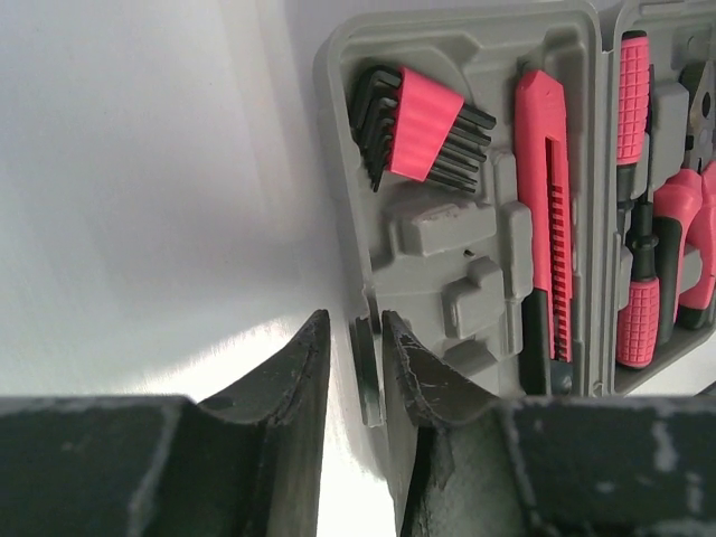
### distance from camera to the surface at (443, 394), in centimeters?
Roughly 7.9 centimeters.

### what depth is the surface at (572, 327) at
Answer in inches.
Around 8.5 inches.

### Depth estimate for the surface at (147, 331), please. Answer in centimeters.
I'd estimate 13.8 centimeters.

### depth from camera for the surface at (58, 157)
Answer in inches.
Looks like 4.6 inches.

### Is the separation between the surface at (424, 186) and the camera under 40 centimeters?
Yep

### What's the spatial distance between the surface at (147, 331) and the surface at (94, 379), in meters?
I get 0.021 meters.

